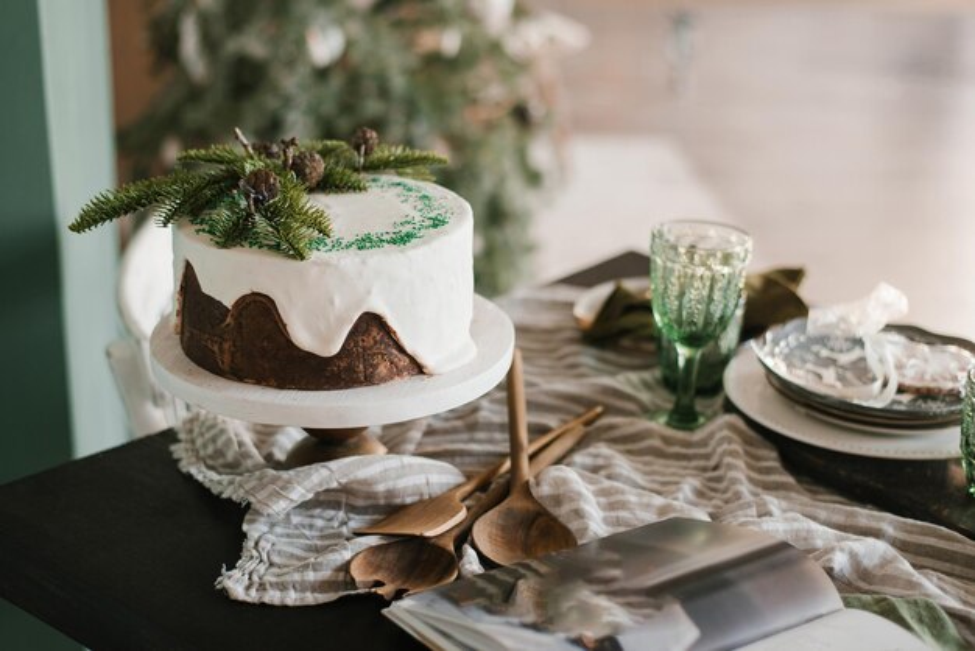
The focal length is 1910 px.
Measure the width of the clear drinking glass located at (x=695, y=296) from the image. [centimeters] Roughly 7.2 cm.
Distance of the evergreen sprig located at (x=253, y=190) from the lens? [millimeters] Roughly 1416 mm from the viewpoint.
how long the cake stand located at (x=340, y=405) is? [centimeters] Around 25.3 cm, longest side.
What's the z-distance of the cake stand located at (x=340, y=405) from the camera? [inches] Somewhere near 55.0 in.
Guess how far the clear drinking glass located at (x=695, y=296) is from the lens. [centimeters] The camera is 158.3 cm from the clear drinking glass located at (x=695, y=296).
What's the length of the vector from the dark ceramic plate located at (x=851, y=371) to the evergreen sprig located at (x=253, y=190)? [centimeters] The distance is about 53.9 cm.
